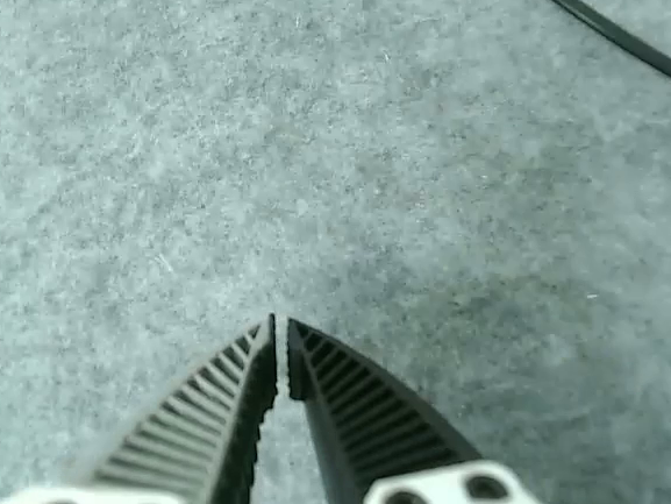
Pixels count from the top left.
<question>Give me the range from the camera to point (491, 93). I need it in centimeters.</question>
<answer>Its depth is about 17.3 cm.</answer>
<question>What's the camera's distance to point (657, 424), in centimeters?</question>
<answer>13.4 cm from the camera.</answer>
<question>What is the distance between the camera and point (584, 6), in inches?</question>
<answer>The depth is 6.8 in.</answer>
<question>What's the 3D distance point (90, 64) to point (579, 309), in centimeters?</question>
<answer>Approximately 20.9 cm.</answer>
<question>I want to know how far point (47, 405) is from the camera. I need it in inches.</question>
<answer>Its depth is about 7.0 in.</answer>
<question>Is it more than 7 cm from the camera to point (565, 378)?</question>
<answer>yes</answer>
